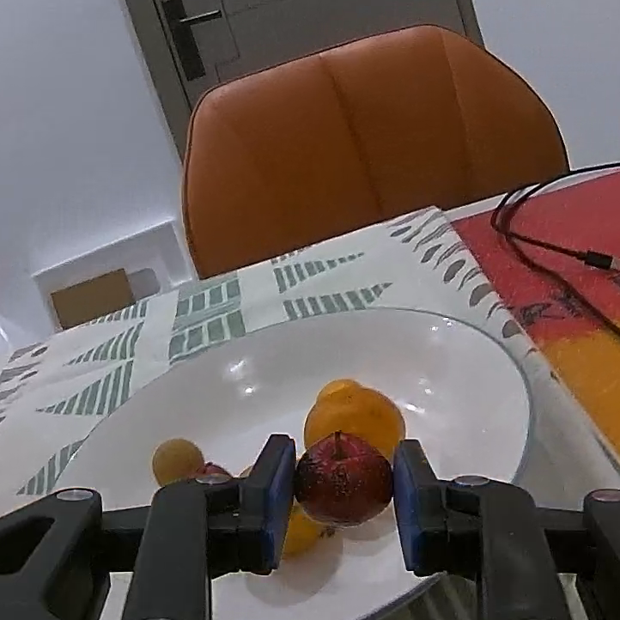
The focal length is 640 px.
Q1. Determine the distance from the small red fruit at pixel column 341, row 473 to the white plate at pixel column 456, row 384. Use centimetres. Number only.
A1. 15.2

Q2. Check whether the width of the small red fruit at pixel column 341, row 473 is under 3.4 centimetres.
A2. Yes.

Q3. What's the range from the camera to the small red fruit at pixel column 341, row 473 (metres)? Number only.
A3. 0.122

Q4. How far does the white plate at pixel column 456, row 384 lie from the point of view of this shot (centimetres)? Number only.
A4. 26.6

